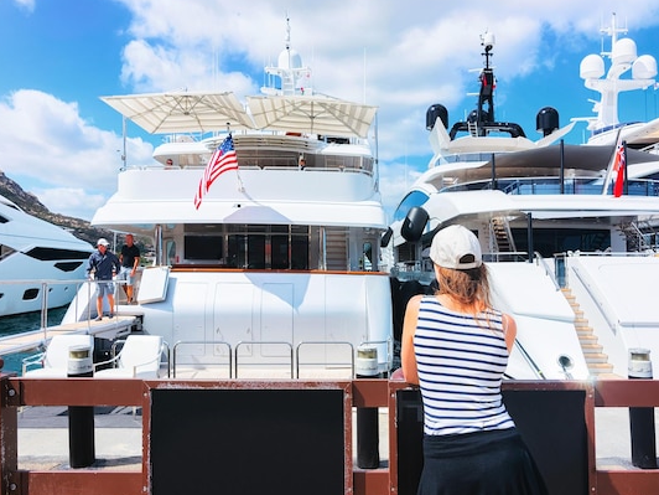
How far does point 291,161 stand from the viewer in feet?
50.1

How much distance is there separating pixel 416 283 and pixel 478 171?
656cm

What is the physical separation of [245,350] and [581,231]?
14.4m

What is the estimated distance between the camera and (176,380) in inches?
123

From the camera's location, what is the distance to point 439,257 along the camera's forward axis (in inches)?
91.3

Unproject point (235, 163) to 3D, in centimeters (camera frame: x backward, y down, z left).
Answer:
(-1149, -188, 208)

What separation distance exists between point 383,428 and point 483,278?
3.97 meters

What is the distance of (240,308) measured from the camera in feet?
33.9

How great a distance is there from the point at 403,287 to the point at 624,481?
18.3m

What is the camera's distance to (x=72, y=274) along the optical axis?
3529cm

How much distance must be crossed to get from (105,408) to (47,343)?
2.25m

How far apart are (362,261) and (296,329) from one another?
4.53 m

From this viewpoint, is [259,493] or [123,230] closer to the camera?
[259,493]

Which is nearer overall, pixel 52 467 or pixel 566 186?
pixel 52 467

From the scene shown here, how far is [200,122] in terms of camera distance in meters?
15.0

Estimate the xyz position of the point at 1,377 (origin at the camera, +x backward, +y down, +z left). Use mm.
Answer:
(-3269, 827, 2085)

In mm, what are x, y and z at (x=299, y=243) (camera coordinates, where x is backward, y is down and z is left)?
(-12826, -93, 755)

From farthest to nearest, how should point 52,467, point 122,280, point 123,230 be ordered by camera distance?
point 123,230, point 122,280, point 52,467

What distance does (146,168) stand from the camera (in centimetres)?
1223

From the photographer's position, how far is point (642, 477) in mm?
3387

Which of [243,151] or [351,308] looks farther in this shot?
[243,151]

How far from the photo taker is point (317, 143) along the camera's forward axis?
15193 millimetres

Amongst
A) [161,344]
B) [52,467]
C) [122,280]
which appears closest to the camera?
[52,467]
